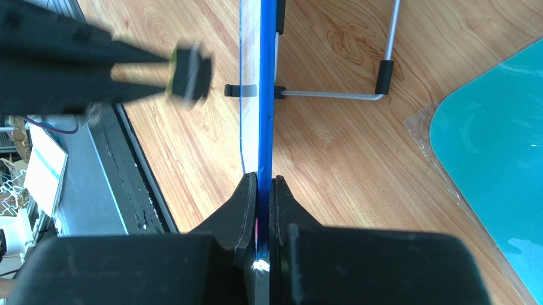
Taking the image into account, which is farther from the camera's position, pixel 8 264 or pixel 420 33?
pixel 8 264

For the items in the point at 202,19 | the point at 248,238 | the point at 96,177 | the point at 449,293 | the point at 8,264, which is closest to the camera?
the point at 449,293

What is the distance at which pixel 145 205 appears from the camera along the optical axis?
1.671 feet

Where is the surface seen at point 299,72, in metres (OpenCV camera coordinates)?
(0.028, -0.080, 0.288)

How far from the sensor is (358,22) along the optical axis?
0.813 feet

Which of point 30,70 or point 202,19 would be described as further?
point 202,19

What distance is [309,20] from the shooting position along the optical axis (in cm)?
27.7

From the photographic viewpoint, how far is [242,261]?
0.173 ft

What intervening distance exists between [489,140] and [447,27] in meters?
0.09

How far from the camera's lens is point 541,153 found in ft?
0.60

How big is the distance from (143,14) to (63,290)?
53.8cm

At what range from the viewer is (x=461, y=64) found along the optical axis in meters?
0.21

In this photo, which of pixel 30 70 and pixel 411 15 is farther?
pixel 411 15

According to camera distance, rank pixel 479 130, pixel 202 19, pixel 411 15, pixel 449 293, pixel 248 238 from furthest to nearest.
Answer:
pixel 202 19, pixel 411 15, pixel 479 130, pixel 248 238, pixel 449 293

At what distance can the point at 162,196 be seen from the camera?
483 millimetres

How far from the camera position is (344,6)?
25.5 centimetres

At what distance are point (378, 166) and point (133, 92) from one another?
20.1cm

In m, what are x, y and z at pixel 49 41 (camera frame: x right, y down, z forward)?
(-0.123, -0.061, 0.153)

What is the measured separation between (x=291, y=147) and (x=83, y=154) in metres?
0.61

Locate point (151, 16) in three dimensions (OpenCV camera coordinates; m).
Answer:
(-0.192, -0.219, 0.452)

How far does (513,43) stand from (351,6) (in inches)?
4.75

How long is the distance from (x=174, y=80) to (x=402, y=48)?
0.578ft

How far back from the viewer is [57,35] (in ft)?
0.51
